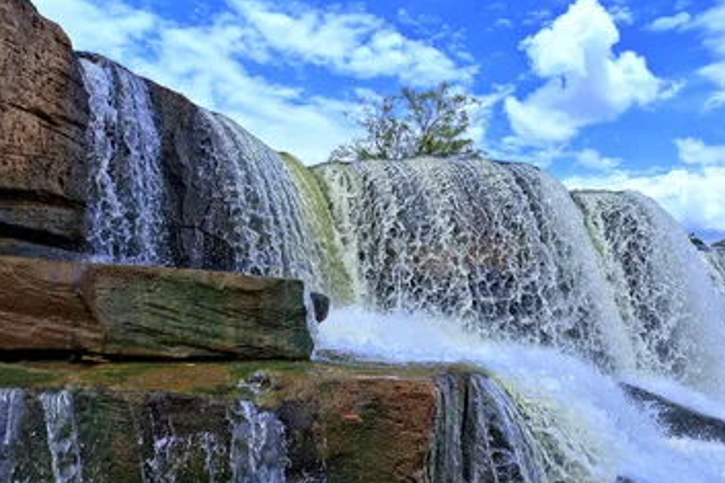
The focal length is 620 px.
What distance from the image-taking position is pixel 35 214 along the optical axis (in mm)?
7553

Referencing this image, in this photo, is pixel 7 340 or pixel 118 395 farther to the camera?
pixel 7 340

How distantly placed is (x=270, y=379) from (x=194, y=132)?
6.58 metres

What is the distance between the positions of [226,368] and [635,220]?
1181 cm

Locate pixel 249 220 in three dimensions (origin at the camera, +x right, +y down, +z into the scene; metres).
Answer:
(-1.75, -0.30, 10.22)

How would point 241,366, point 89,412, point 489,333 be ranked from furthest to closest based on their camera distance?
point 489,333
point 241,366
point 89,412

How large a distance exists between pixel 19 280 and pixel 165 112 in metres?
5.33

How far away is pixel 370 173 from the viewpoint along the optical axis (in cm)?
1315

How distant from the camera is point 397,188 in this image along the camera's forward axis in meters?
12.8

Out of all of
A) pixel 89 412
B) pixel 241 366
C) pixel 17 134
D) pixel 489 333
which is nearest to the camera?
pixel 89 412

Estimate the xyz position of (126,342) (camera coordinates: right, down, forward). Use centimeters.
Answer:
(-187, 82, 523)

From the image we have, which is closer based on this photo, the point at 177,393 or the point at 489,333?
the point at 177,393

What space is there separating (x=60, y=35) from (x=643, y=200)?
1241cm

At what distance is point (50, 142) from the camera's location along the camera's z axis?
25.6 feet

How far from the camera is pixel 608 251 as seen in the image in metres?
13.7

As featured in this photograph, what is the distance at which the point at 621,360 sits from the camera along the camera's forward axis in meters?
11.9

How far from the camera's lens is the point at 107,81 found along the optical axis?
915 centimetres

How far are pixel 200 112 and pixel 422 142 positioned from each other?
22.3m

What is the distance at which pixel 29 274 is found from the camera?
5203 millimetres

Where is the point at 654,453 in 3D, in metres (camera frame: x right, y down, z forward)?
(3.46, 2.51, 6.91)

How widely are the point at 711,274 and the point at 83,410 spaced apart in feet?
52.7

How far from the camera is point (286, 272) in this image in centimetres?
1039
